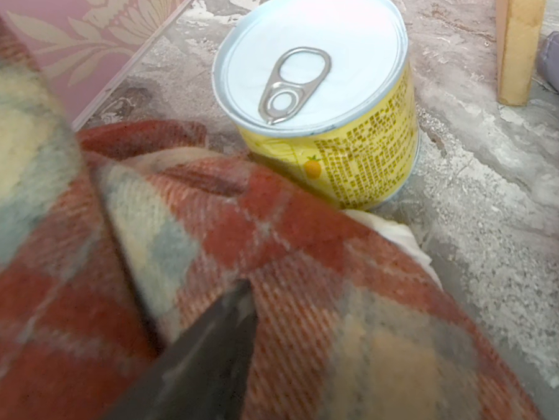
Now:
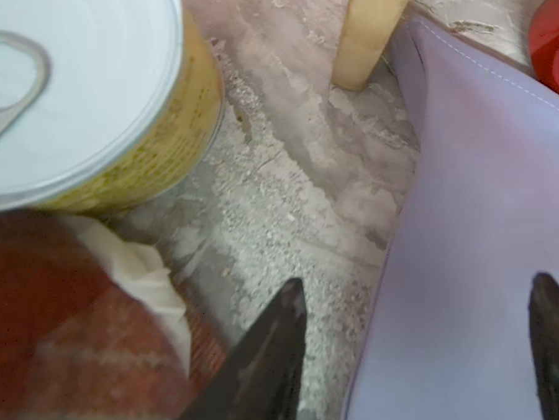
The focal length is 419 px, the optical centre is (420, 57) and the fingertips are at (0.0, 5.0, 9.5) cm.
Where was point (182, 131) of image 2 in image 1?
[406, 115]
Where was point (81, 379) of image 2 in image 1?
[374, 275]
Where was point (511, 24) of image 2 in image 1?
out of view
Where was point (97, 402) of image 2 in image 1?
[389, 293]
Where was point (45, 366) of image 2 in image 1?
[351, 256]
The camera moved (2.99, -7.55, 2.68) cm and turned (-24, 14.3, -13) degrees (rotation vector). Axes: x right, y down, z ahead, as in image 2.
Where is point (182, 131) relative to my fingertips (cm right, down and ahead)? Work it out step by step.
In image 1: (406, 115)
Lens distortion: small
Without the rotation = (406, 115) rotated by (24, -14.3, 13) degrees = (302, -83)
Shift in y = -83 - 131 = -214 px
Pixels from centre = -83 - 57 = -140 px
Depth = (focal length * move down - pixels from centre * move ahead) / shift = (419 * (-7.55) - (-140) * 2.68) / (-214) = (-3163.45 - (-375.2)) / (-214) = -2788.25 / (-214) = 13.0 cm
Right of the camera = (x - centre x) * depth / focal length = (182 - 420) * 13.0 / 419 = -7.4 cm
Down from the camera = (y - centre y) * depth / focal length = (131 - 57) * 13.0 / 419 = 2.3 cm
From the fingertips = (right, down, depth) - fingertips = (-7.4, 2.3, 13.0) - (0.0, 5.0, 9.5) = (-7.4, -2.7, 3.5) cm
Would closing now pinch that exact spot? no
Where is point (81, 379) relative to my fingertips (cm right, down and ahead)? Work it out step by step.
In image 1: (374, 275)
Lens distortion: small
Without the rotation = (374, 275) rotated by (24, -14.3, 13) degrees = (246, 64)
Shift in y = 64 - 379 = -315 px
Pixels from centre = 64 - 57 = 7 px
Depth = (focal length * move down - pixels from centre * move ahead) / shift = (419 * (-7.55) - 7 * 2.68) / (-315) = (-3163.45 - 18.76) / (-315) = -3182.21 / (-315) = 10.1 cm
Right of the camera: about -8.2 cm
Down from the camera: about 7.3 cm
From the fingertips = (right, down, depth) - fingertips = (-8.2, 7.3, 10.1) - (0.0, 5.0, 9.5) = (-8.2, 2.3, 0.6) cm
Would closing now pinch that exact spot? no
